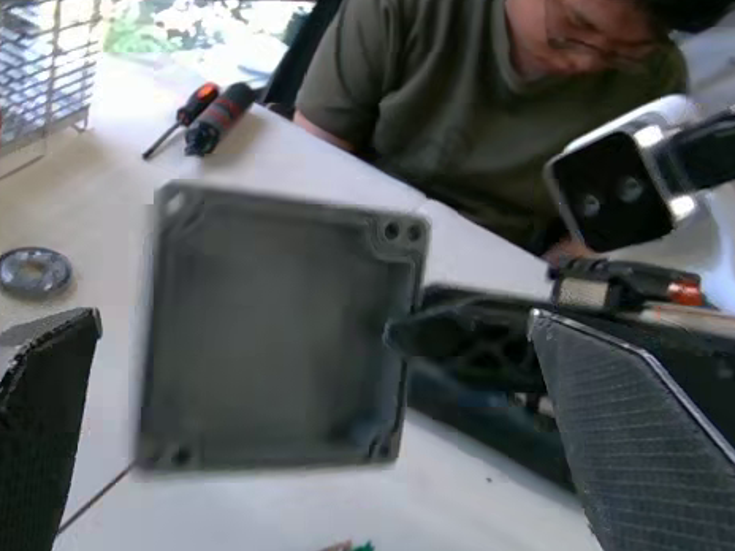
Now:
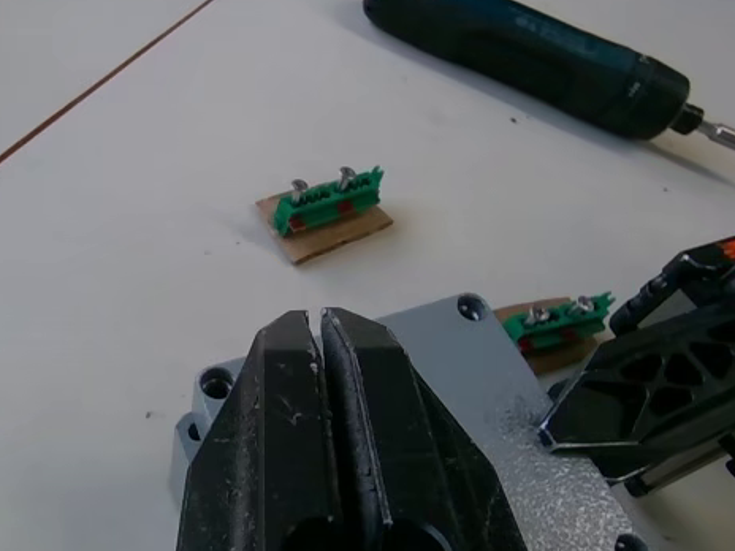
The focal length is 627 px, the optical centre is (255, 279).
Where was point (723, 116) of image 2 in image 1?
hidden
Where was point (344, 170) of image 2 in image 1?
[346, 545]
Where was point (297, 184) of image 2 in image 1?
out of view
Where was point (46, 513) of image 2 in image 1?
out of view
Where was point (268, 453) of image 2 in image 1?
on the gripper
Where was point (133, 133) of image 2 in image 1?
[180, 493]
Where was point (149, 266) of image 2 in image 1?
out of view
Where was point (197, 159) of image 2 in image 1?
[227, 519]
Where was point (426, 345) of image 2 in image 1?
out of view
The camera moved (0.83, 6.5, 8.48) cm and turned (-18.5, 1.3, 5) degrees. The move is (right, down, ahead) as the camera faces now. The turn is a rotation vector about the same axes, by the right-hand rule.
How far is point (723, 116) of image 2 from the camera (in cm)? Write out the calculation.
In image 1: hidden, so can't triangulate
Depth ≈ 37.0 cm
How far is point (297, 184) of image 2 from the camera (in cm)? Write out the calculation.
In image 1: out of view, so can't triangulate
Depth ≈ 22.0 cm
